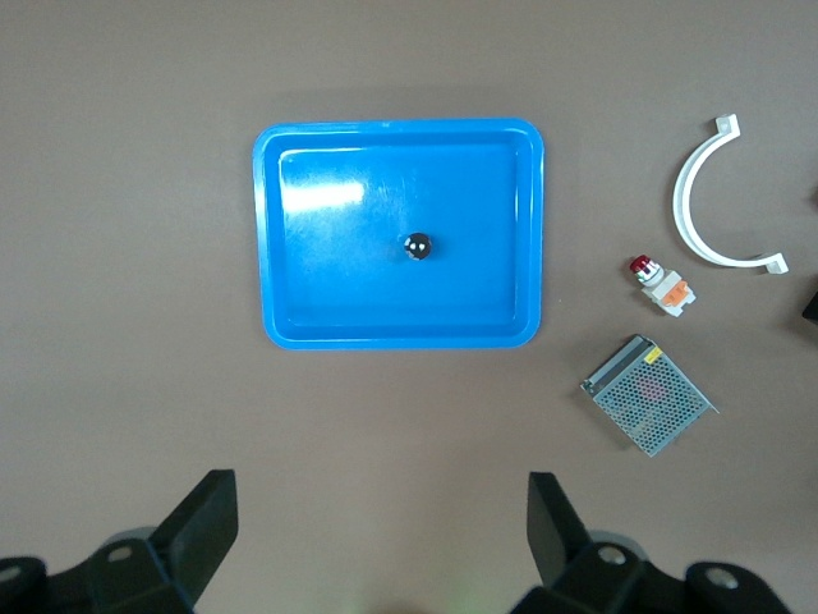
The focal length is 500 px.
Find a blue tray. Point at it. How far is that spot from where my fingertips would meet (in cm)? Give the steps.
Where the fingertips would meet: pixel (381, 500), depth ≈ 16.4 cm
Blue tray: pixel (345, 191), depth ≈ 59.7 cm
Forward = object depth - fingertip depth = 59.7 - 16.4 = 43.3 cm
Right of the fingertips ≈ -7.1 cm
Down from the fingertips ≈ -20.8 cm
Distance = sqrt(forward^2 + right^2 + down^2) = sqrt(43.3^2 + (-7.1)^2 + (-20.8)^2) = 48.6 cm
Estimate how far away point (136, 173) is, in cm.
59.6
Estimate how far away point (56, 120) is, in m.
0.587
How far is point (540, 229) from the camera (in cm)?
57.6
